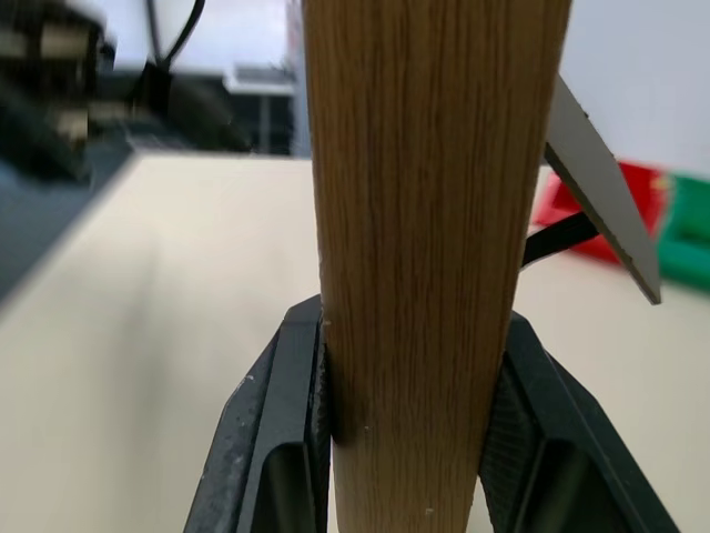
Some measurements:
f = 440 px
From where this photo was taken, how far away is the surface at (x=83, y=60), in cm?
17 cm
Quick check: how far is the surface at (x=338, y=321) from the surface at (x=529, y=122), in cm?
4 cm
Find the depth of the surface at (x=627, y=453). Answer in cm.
6 cm
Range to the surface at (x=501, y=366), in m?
0.07 m
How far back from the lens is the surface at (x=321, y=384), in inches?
3 in
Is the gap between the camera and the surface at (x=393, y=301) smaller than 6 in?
yes
